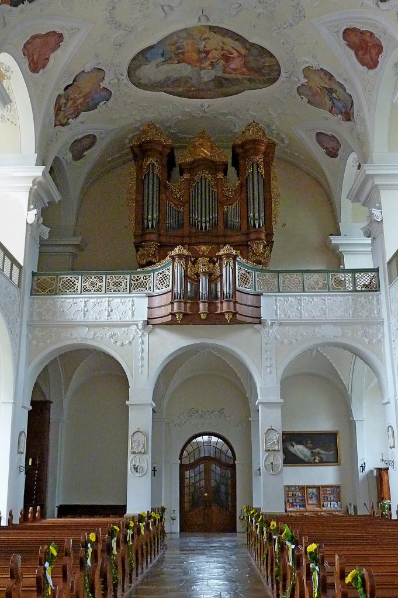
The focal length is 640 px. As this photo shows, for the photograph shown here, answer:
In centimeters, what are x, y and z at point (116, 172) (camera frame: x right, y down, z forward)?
(-270, -411, 2073)

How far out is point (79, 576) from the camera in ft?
21.7

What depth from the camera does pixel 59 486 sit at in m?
19.1

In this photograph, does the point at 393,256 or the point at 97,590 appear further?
the point at 393,256

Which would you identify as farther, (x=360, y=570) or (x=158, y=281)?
(x=158, y=281)

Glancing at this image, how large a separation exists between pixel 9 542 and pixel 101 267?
1179cm

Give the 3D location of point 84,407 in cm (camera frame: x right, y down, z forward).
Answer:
(-359, 341, 1998)

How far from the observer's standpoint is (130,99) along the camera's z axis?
59.0ft

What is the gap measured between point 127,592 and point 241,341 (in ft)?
24.3

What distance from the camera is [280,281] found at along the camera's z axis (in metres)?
15.9

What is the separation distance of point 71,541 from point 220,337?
30.5 ft

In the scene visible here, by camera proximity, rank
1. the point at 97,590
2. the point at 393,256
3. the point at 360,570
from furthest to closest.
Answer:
the point at 393,256, the point at 97,590, the point at 360,570

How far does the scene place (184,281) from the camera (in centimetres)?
1515

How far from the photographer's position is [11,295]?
14.8 m

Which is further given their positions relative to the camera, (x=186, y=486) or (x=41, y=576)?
(x=186, y=486)

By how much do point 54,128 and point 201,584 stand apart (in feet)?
39.3

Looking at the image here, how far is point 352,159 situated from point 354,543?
13.1m

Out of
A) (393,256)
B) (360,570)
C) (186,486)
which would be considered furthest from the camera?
(186,486)

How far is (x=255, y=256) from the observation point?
55.4 feet

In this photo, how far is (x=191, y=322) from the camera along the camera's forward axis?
1532cm

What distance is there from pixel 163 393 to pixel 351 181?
872 cm

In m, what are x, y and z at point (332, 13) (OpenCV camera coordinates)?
(2.98, -6.35, 14.20)

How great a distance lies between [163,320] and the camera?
50.3 ft
